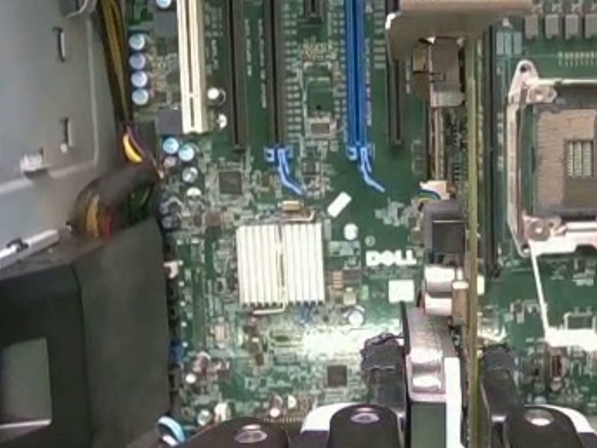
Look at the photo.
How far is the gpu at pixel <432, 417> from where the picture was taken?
11.9 centimetres
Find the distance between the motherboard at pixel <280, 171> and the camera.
35.3 centimetres
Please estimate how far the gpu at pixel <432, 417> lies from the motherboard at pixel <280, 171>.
24.4 centimetres
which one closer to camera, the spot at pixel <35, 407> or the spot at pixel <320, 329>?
the spot at pixel <35, 407>
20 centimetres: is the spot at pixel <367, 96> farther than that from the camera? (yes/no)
yes
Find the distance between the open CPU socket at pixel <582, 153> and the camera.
33.8 centimetres
